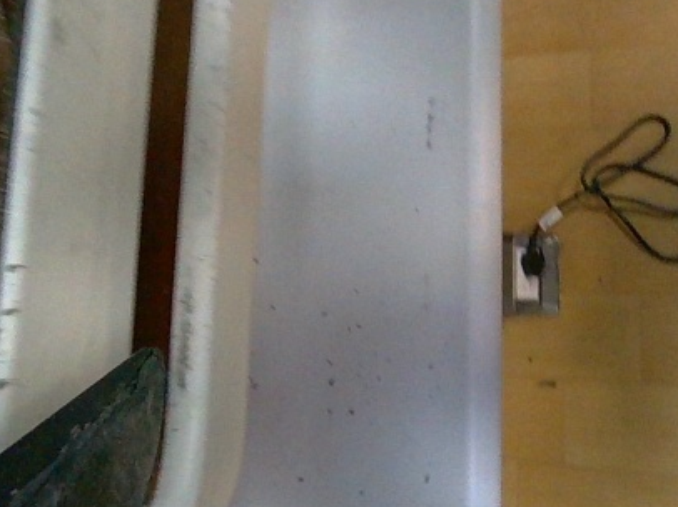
Can you tell me whether the spot at [369, 389] or the spot at [75, 367] is closer to the camera? Use a full sentence. Answer: Between the spot at [369, 389] and the spot at [75, 367], the one more in the foreground is the spot at [75, 367].
Estimate the distance between the camera and the spot at [52, 99]. Use a full sentence. Answer: The camera's distance to the spot at [52, 99] comes out to 100 mm.
Need depth of the spot at [296, 119] from the camera. Use a full sentence. Answer: The spot at [296, 119] is at a depth of 299 mm.
Find the distance between the spot at [296, 119] and the spot at [558, 262]. Use a full sentence. Answer: The distance separating the spot at [296, 119] and the spot at [558, 262] is roughly 706 mm.
